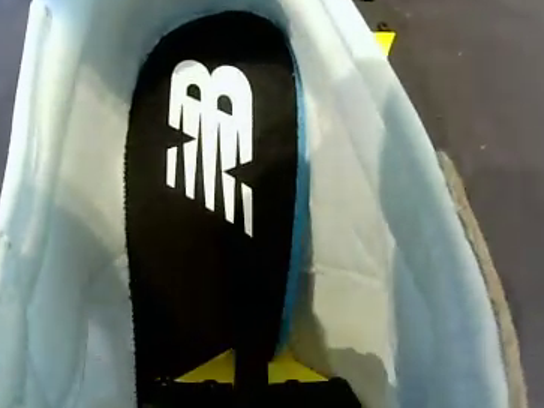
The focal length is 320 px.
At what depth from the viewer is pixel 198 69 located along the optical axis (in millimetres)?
93

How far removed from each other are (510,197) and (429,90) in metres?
0.060

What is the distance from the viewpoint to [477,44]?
0.400ft

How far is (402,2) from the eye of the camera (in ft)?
0.425

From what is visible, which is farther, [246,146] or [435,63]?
[435,63]

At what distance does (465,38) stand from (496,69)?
0.073 feet

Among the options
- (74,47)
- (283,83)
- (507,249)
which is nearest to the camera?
(74,47)

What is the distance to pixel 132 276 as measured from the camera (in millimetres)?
95

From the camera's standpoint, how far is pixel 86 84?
0.072 m

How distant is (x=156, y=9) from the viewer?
0.079 metres

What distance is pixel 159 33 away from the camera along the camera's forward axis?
0.297 feet

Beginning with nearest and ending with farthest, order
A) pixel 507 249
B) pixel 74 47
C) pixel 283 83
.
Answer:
pixel 74 47, pixel 283 83, pixel 507 249

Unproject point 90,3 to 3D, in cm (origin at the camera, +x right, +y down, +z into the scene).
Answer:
(-4.5, -5.4, 6.0)

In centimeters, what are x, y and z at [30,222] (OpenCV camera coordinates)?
(-5.4, 0.3, 5.6)

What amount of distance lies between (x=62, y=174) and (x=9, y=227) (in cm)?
2.4

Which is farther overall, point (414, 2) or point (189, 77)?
point (414, 2)

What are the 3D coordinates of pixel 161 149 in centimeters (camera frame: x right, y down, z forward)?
(-3.5, -1.8, 9.4)

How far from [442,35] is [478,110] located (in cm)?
4.2

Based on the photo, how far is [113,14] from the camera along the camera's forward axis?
0.068 meters

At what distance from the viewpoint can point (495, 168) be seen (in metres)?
0.116

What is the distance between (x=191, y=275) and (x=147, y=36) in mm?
79

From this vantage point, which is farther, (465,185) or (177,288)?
(465,185)

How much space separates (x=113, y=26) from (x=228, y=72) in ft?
0.127
